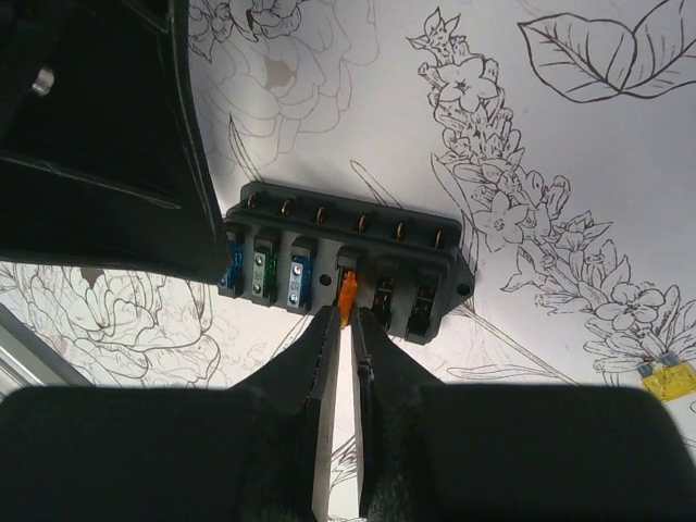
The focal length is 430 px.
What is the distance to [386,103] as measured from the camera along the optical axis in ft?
0.534

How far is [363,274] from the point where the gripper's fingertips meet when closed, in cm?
2.2

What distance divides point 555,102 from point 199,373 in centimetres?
21.7

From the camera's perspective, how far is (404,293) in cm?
16.0

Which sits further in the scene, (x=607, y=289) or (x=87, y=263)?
(x=607, y=289)

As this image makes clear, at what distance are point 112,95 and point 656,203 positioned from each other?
17.6 cm

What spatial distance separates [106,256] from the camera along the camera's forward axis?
11.9 cm

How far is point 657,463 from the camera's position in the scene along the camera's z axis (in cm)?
3.1

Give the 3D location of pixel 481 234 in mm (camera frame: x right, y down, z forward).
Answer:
(52, -12, 172)

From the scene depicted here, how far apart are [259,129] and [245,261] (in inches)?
2.20

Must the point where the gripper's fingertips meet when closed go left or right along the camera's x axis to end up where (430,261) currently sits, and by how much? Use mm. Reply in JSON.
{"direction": "right", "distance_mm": 34}

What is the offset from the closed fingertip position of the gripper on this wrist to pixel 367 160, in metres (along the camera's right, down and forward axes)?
(0.012, -0.060, 0.024)

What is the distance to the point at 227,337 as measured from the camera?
22.5 centimetres

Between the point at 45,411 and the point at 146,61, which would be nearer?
the point at 45,411

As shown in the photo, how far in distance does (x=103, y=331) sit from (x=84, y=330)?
0.015m

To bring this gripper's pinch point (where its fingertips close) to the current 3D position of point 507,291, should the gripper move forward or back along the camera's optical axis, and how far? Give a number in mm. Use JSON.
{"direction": "forward", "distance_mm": 29}

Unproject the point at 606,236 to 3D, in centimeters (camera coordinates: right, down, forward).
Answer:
(9.6, -1.0, 16.0)

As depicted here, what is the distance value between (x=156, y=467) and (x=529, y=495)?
2.7cm

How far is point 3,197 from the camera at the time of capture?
9.9 centimetres

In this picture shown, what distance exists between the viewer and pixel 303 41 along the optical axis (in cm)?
16.2

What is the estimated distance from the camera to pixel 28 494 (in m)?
0.030

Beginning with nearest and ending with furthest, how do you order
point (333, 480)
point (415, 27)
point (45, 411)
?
1. point (45, 411)
2. point (415, 27)
3. point (333, 480)

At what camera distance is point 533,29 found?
142 millimetres

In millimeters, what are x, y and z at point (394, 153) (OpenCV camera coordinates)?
(17, -43, 169)

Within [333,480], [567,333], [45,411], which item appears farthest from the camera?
[333,480]
